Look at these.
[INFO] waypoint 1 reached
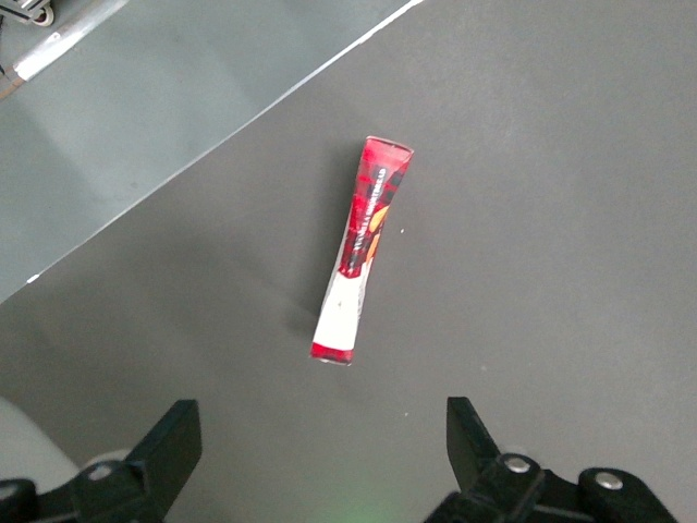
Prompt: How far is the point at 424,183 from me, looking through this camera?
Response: 0.46 m.

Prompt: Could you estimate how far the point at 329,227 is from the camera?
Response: I'd estimate 0.48 m.

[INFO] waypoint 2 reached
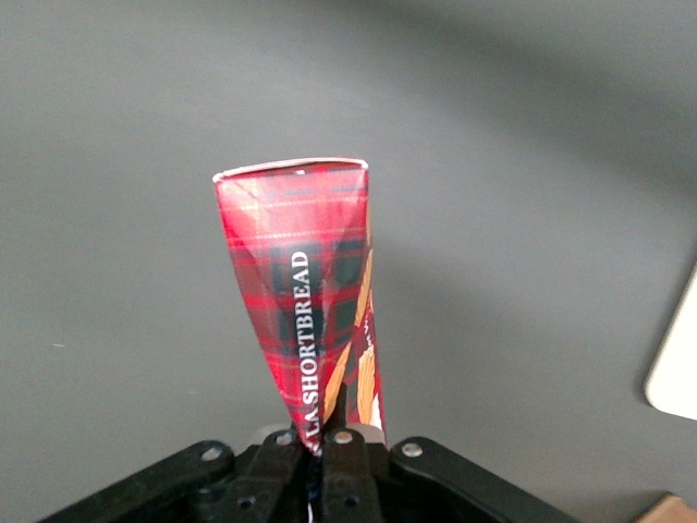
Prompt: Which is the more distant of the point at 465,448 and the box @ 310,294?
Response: That's the point at 465,448.

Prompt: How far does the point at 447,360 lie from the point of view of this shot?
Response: It's about 0.57 m away.

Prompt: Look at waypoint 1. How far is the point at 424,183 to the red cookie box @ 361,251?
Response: 0.14 m or so.

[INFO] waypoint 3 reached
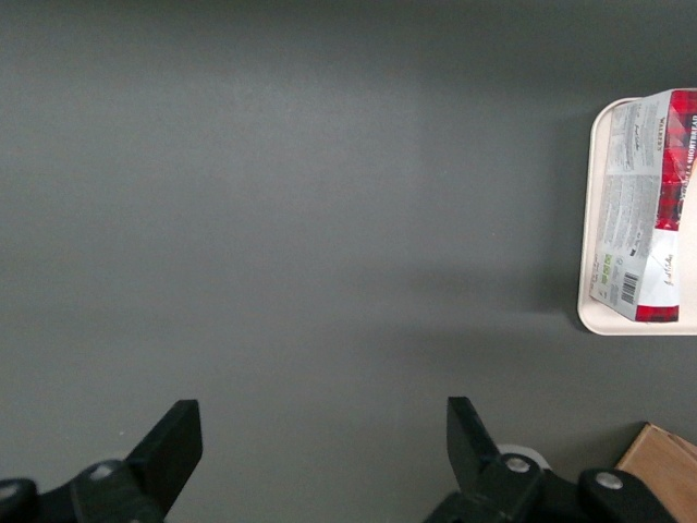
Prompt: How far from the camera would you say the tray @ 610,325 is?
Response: 0.50 m, roughly.

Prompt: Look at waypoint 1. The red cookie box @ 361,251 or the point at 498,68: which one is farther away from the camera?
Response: The point at 498,68 is further away.

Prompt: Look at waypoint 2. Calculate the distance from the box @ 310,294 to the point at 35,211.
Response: Close to 0.61 m.

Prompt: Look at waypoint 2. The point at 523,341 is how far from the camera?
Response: I'd say 0.56 m.

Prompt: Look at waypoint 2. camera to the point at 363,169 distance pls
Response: Depth: 0.11 m.

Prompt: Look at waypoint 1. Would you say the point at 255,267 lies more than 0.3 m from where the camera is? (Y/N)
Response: Y

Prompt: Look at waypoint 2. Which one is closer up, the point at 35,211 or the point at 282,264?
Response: I'd say the point at 282,264.

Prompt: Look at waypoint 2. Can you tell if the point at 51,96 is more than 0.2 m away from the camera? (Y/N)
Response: Y

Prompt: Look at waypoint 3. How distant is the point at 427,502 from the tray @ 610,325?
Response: About 0.33 m.

